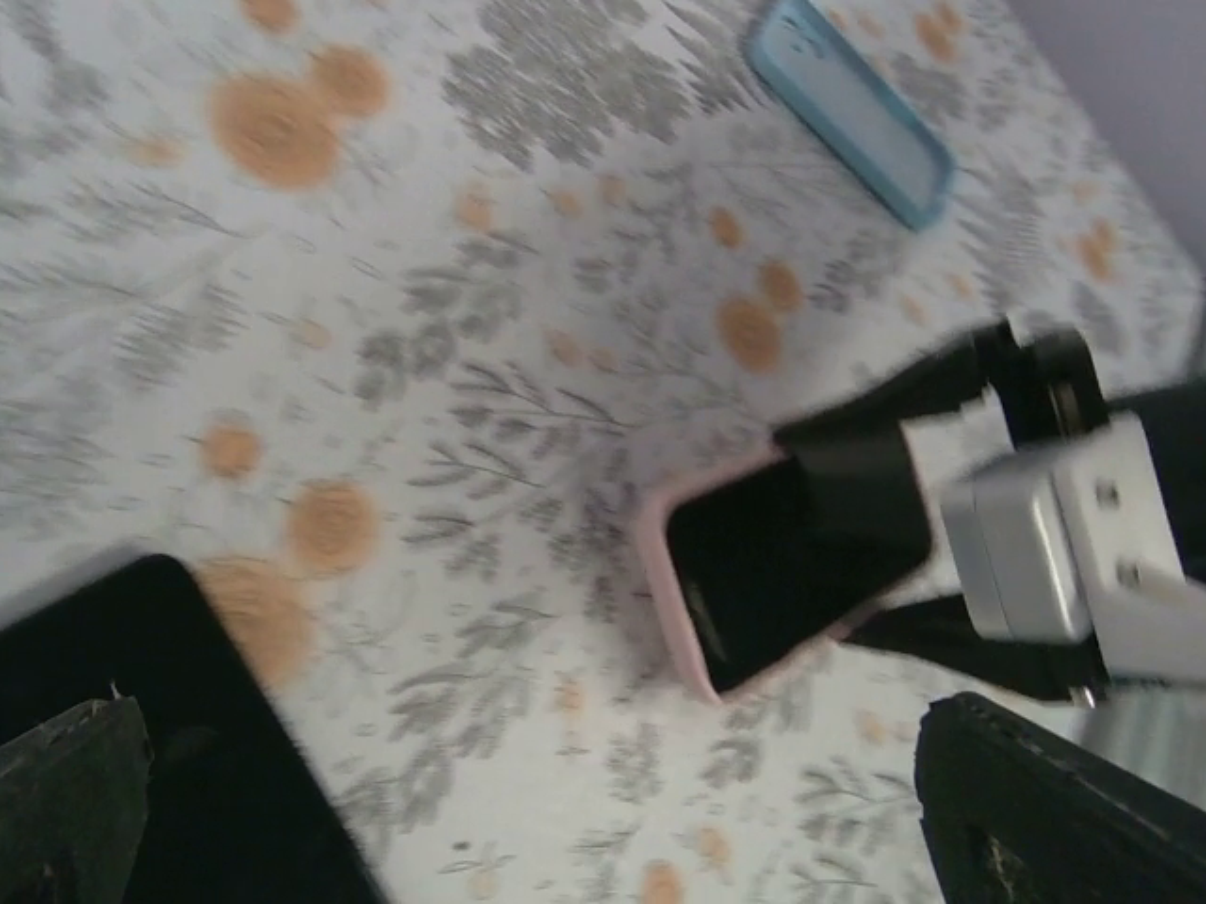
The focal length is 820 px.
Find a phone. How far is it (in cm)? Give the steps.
Pixel: (745, 603)
Edge pixels: (693, 475), (783, 666)
Apparent size = sqrt((783 - 693)**2 + (666 - 475)**2) = 211 px
Real size ~ 7.6 cm
Depth = focal length * real size / apparent size = 820 * 7.6 / 211 = 29.5 cm
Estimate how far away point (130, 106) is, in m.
0.26
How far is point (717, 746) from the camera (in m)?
0.30
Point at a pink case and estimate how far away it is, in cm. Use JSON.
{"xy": [694, 484], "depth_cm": 28.4}
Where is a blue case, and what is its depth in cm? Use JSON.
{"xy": [805, 61], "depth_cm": 47.2}
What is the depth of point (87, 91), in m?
0.26
